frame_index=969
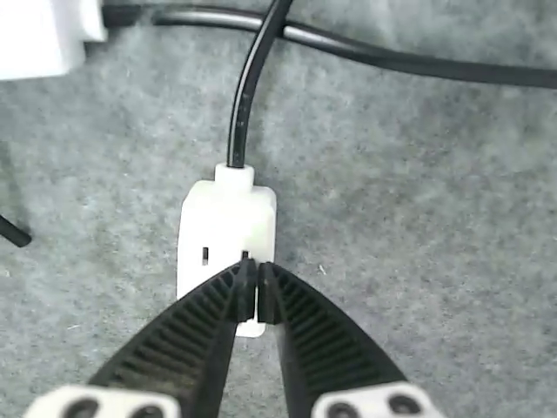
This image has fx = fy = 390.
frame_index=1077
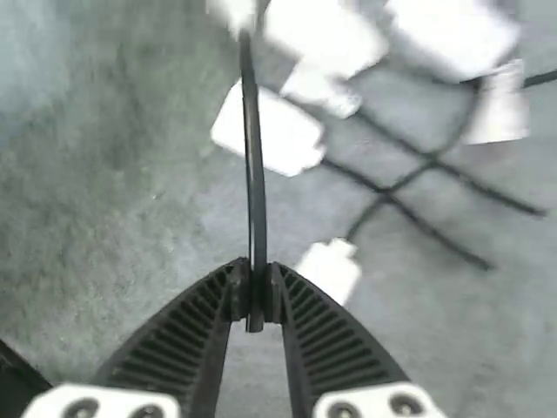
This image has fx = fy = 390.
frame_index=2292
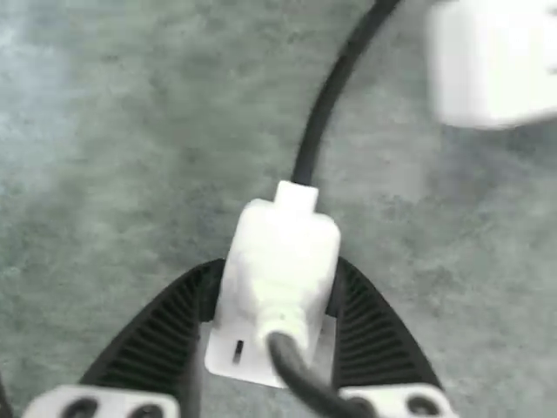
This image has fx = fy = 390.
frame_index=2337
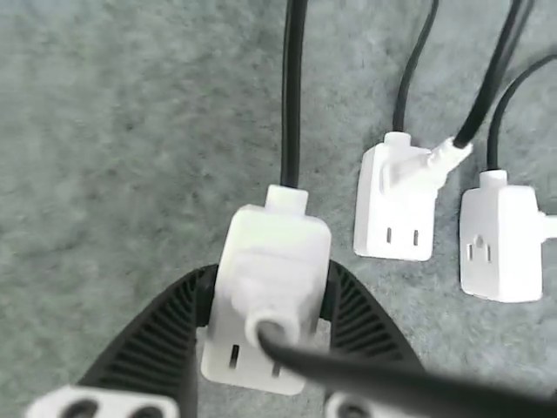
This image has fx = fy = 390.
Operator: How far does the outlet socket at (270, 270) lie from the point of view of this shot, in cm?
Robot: 11
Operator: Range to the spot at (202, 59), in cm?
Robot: 18
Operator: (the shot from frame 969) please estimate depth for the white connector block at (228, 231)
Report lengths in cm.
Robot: 13
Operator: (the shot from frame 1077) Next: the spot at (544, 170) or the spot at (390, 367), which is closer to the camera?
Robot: spot at (390, 367)
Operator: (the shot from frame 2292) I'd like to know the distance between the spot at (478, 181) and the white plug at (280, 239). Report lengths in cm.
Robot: 7
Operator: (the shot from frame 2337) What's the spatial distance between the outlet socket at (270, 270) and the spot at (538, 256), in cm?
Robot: 13
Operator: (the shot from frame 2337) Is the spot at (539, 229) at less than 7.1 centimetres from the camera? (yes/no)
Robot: no
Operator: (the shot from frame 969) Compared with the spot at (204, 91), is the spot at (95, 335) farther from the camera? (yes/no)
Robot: yes
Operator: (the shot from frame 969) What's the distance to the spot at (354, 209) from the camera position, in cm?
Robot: 14
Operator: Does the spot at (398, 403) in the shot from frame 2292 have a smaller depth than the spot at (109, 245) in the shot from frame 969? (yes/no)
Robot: yes
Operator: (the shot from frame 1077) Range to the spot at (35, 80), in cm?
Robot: 20
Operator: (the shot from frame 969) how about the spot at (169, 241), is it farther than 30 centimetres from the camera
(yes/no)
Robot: no
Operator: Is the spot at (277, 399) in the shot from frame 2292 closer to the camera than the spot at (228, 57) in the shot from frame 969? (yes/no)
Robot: no
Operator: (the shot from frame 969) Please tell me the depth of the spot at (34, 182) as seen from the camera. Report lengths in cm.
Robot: 13
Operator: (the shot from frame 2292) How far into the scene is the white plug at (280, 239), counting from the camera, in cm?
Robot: 12
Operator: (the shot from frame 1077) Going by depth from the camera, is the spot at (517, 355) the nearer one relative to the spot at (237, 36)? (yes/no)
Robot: no
